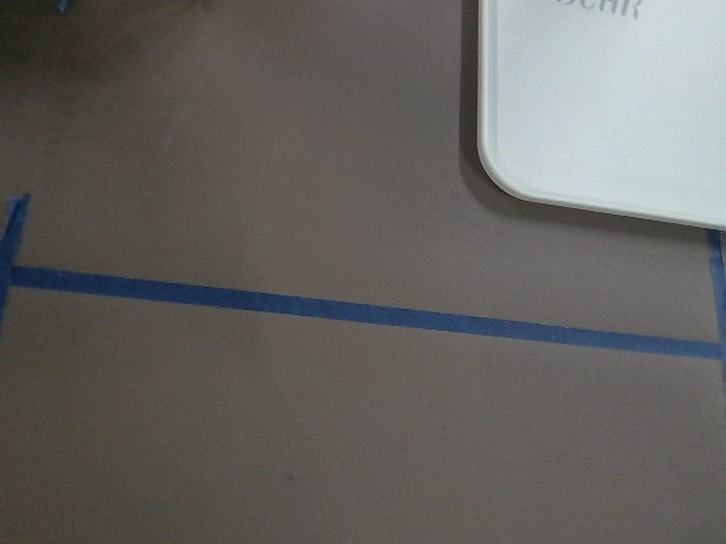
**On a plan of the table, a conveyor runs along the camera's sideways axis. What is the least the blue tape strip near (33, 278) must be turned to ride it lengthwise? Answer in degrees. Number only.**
4

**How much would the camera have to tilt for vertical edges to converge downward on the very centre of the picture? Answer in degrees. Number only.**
17

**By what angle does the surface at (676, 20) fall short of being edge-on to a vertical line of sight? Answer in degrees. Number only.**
89

